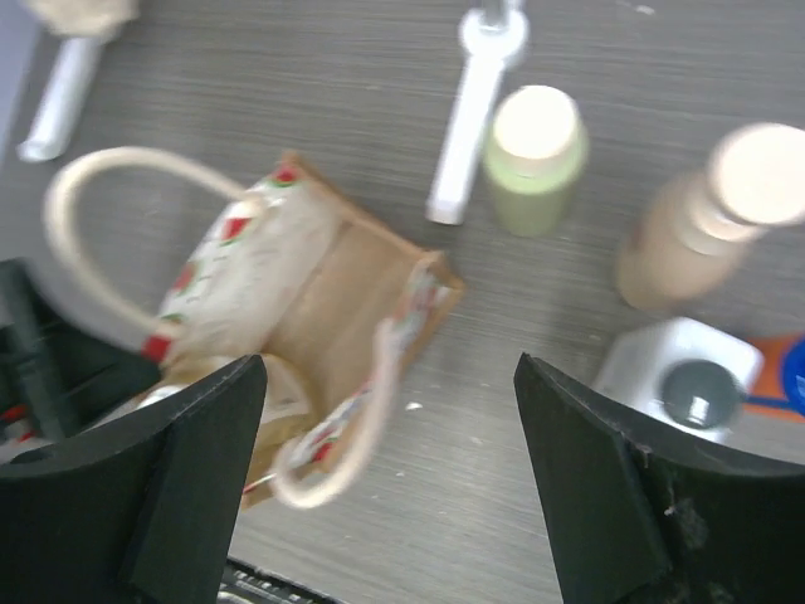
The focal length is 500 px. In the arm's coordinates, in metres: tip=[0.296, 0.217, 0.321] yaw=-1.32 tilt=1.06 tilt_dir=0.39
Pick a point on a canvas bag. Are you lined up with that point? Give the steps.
Canvas bag: at (375, 295)
Going straight down, the gripper lands at: (474, 383)
Error right in the image ≈ -0.091 m
Error up in the image ≈ 0.084 m
Image right, in the arm's axes = (cos(yaw), sin(yaw)) = (cos(-1.32), sin(-1.32)) = (0.248, -0.969)
Image up, in the arm's axes = (-sin(yaw), cos(yaw)) = (0.969, 0.248)
Move = error right · image right + error up · image up = -0.091 · (0.248, -0.969) + 0.084 · (0.969, 0.248) = (0.059, 0.109) m
Goal = tip + move = (0.296, 0.217) + (0.059, 0.109) = (0.355, 0.326) m
Distance to move = √(0.059² + 0.109²) = 0.124 m
Lined up (within 0.02 m)? 0.124 ≥ 0.02, so no
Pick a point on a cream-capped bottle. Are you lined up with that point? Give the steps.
Cream-capped bottle: at (702, 220)
Going straight down, the gripper lands at: (474, 383)
Error right in the image ≈ 0.138 m
Error up in the image ≈ 0.081 m
Image right, in the arm's axes = (cos(yaw), sin(yaw)) = (cos(-1.32), sin(-1.32)) = (0.248, -0.969)
Image up, in the arm's axes = (-sin(yaw), cos(yaw)) = (0.969, 0.248)
Move = error right · image right + error up · image up = 0.138 · (0.248, -0.969) + 0.081 · (0.969, 0.248) = (0.113, -0.114) m
Goal = tip + move = (0.296, 0.217) + (0.113, -0.114) = (0.409, 0.103) m
Distance to move = √(0.113² + (-0.114)²) = 0.161 m
Lined up (within 0.02 m)? 0.161 ≥ 0.02, so no
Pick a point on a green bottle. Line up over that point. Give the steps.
Green bottle: at (537, 145)
Going straight down, the gripper lands at: (474, 383)
Error right in the image ≈ 0.056 m
Error up in the image ≈ 0.141 m
Image right, in the arm's axes = (cos(yaw), sin(yaw)) = (cos(-1.32), sin(-1.32)) = (0.248, -0.969)
Image up, in the arm's axes = (-sin(yaw), cos(yaw)) = (0.969, 0.248)
Move = error right · image right + error up · image up = 0.056 · (0.248, -0.969) + 0.141 · (0.969, 0.248) = (0.151, -0.019) m
Goal = tip + move = (0.296, 0.217) + (0.151, -0.019) = (0.447, 0.198) m
Distance to move = √(0.151² + (-0.019)²) = 0.152 m
Lined up to begin with (within 0.02 m)? 0.152 ≥ 0.02, so no
